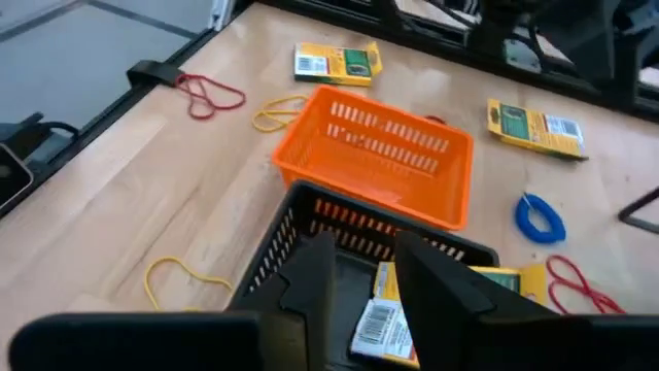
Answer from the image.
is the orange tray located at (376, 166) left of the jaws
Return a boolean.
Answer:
false
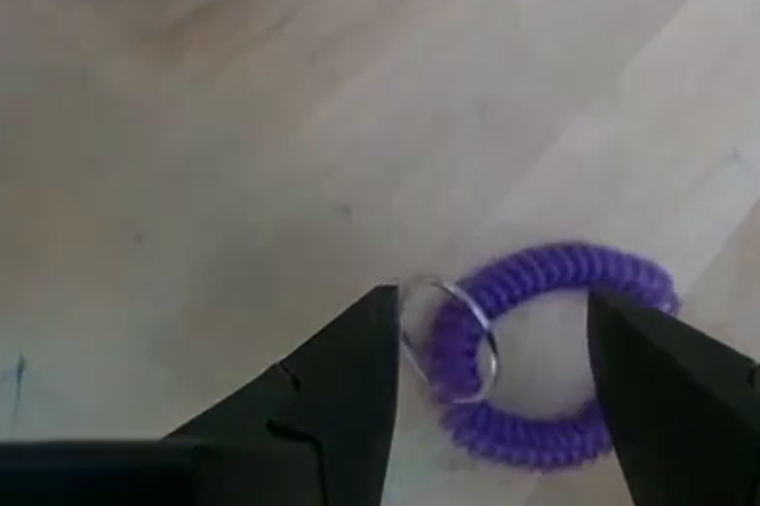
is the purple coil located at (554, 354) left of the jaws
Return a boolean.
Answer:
false
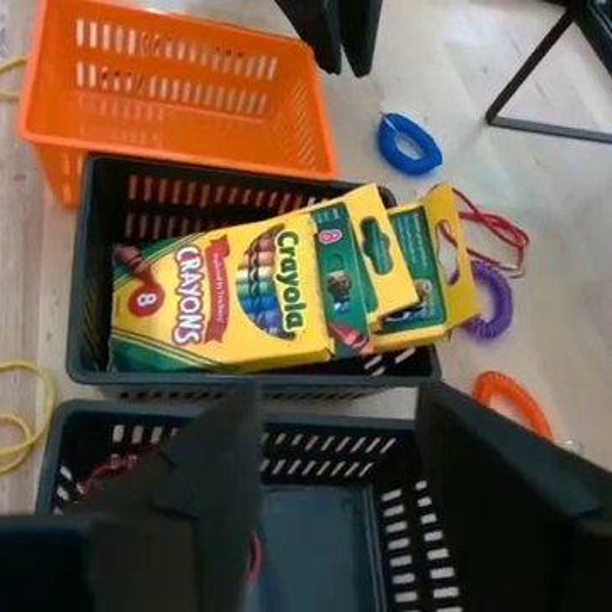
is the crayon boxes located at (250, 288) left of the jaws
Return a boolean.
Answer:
true
